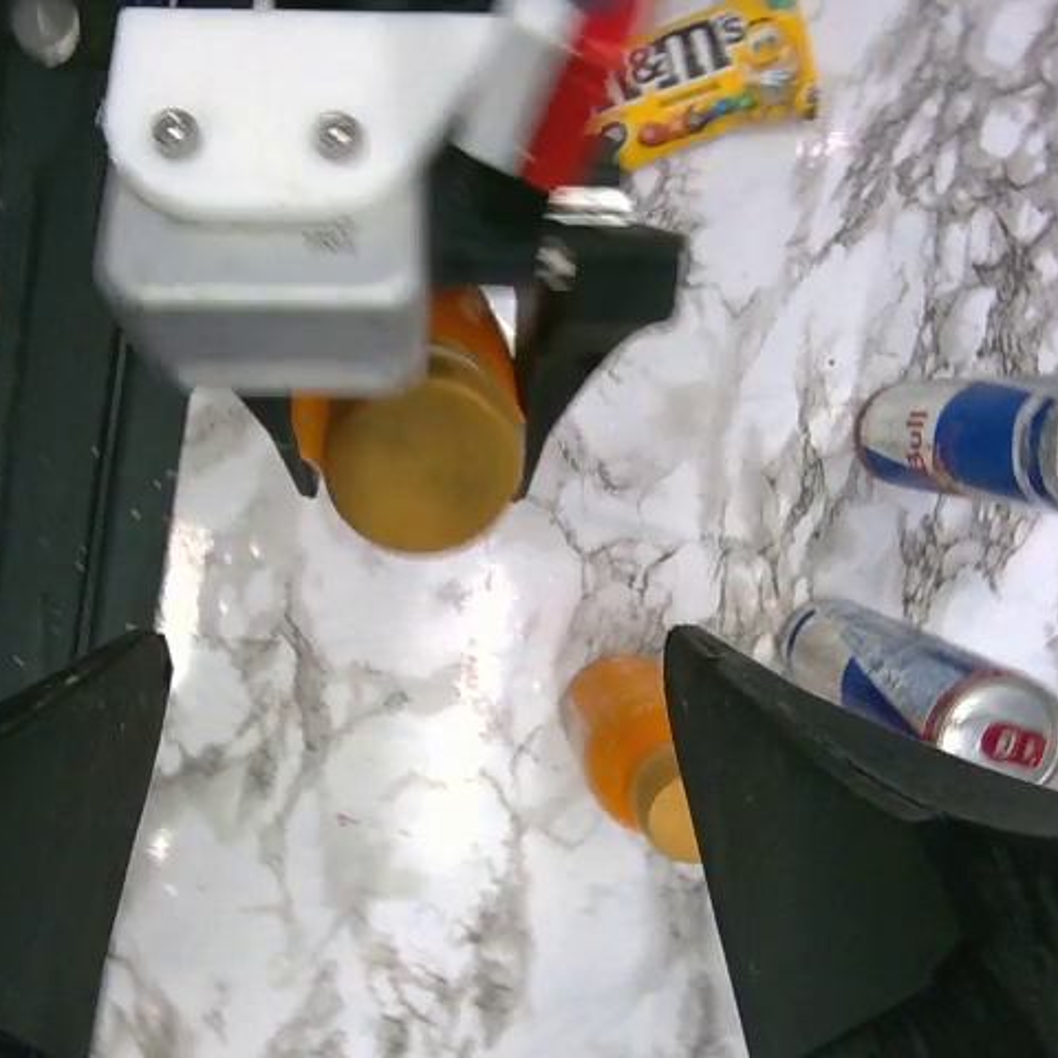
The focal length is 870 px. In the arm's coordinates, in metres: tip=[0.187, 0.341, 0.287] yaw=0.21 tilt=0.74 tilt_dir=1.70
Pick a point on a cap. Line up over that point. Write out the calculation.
Cap: at (660, 799)
Going straight down, the gripper lands at: (394, 498)
Error right in the image ≈ 0.096 m
Error up in the image ≈ -0.105 m
Image right, in the arm's axes = (cos(yaw), sin(yaw)) = (cos(0.21), sin(0.21)) = (0.978, 0.208)
Image up, in the arm's axes = (-sin(yaw), cos(yaw)) = (-0.208, 0.978)
Move = error right · image right + error up · image up = 0.096 · (0.978, 0.208) + (-0.105) · (-0.208, 0.978) = (0.116, -0.083) m
Goal = tip + move = (0.187, 0.341) + (0.116, -0.083) = (0.303, 0.258) m
Distance to move = √(0.116² + (-0.083)²) = 0.143 m
Lined up already (within 0.02 m)? 0.143 ≥ 0.02, so no
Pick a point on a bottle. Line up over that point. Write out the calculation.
Bottle: at (616, 710)
Going straight down, the gripper lands at: (394, 498)
Error right in the image ≈ 0.092 m
Error up in the image ≈ -0.089 m
Image right, in the arm's axes = (cos(yaw), sin(yaw)) = (cos(0.21), sin(0.21)) = (0.978, 0.208)
Image up, in the arm's axes = (-sin(yaw), cos(yaw)) = (-0.208, 0.978)
Move = error right · image right + error up · image up = 0.092 · (0.978, 0.208) + (-0.089) · (-0.208, 0.978) = (0.108, -0.068) m
Goal = tip + move = (0.187, 0.341) + (0.108, -0.068) = (0.295, 0.273) m
Distance to move = √(0.108² + (-0.068)²) = 0.128 m
Lined up already (within 0.02 m)? 0.128 ≥ 0.02, so no
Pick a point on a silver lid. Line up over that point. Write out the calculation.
Silver lid: at (1003, 721)
Going straight down, the gripper lands at: (394, 498)
Error right in the image ≈ 0.218 m
Error up in the image ≈ -0.074 m
Image right, in the arm's axes = (cos(yaw), sin(yaw)) = (cos(0.21), sin(0.21)) = (0.978, 0.208)
Image up, in the arm's axes = (-sin(yaw), cos(yaw)) = (-0.208, 0.978)
Move = error right · image right + error up · image up = 0.218 · (0.978, 0.208) + (-0.074) · (-0.208, 0.978) = (0.229, -0.027) m
Goal = tip + move = (0.187, 0.341) + (0.229, -0.027) = (0.416, 0.314) m
Distance to move = √(0.229² + (-0.027)²) = 0.231 m
Lined up already (within 0.02 m)? 0.231 ≥ 0.02, so no
